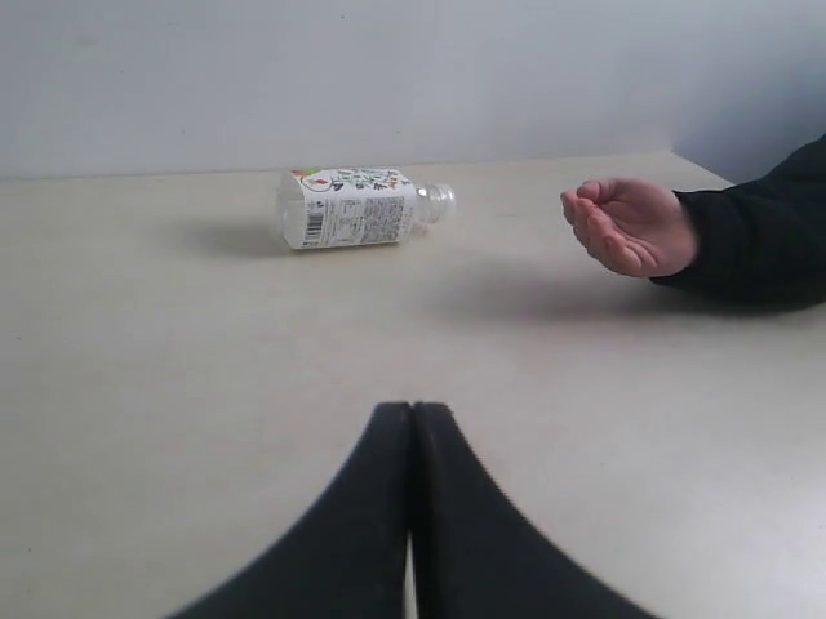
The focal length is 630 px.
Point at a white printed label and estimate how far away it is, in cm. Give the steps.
Pixel: (359, 205)
Edge pixels: (354, 169), (357, 244)
Size in pixels = √((357 - 354)² + (244 - 169)²) = 75 px
Real size ≈ 6.9 cm
Distance from the camera = focal length · real size / size in pixels = 630 · 6.9 / 75 = 58.0 cm
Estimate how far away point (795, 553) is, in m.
0.382
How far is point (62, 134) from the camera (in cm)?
57.1
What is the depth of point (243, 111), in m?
0.643
